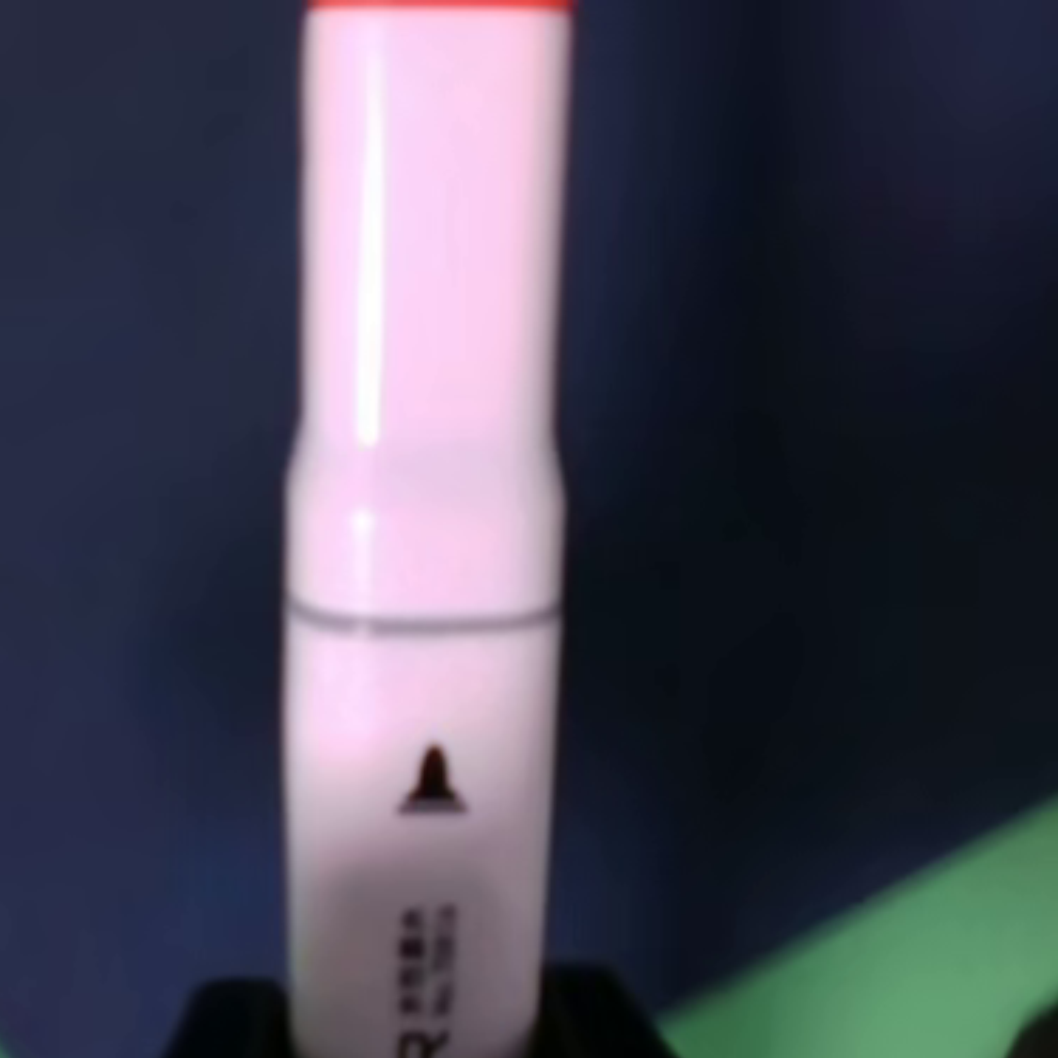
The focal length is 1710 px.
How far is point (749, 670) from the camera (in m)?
0.21
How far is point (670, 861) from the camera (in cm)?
22.0
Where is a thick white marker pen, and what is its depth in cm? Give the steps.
Pixel: (421, 481)
Edge pixels: (285, 674), (556, 679)
Apparent size = √((556 - 285)² + (679 - 674)²) = 271 px
Physical size ≈ 1.6 cm
Depth = focal length · physical size / apparent size = 1710 · 1.6 / 271 = 10.1 cm
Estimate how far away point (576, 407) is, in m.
0.20
